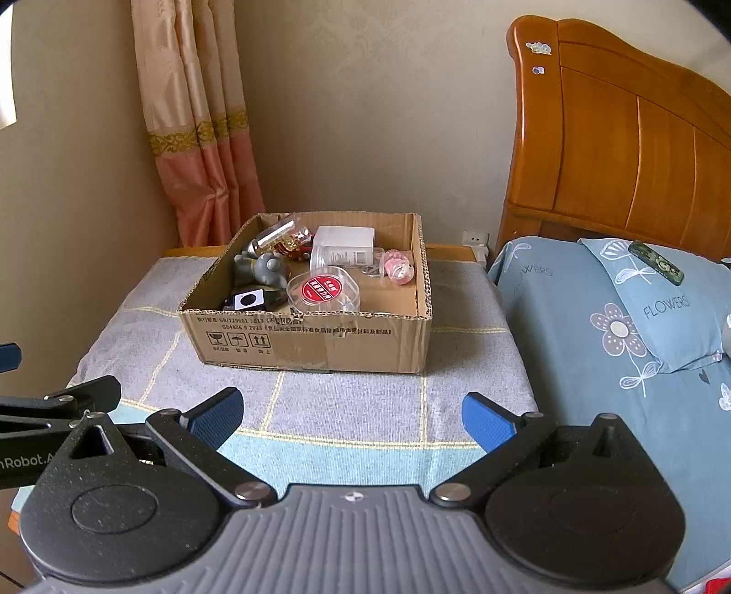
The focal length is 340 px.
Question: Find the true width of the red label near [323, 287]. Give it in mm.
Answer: 45mm.

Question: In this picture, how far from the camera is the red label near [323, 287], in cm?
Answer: 37.2cm.

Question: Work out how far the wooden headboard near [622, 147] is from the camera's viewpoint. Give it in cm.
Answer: 59.8cm.

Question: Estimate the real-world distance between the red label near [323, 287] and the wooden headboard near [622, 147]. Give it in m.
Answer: 0.867m.

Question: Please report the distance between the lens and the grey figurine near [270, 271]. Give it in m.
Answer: 0.419m.

